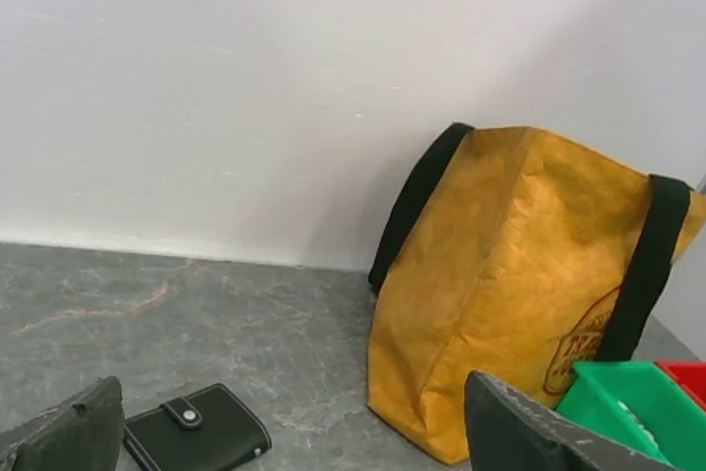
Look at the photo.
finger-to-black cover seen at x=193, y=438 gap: 37.4 centimetres
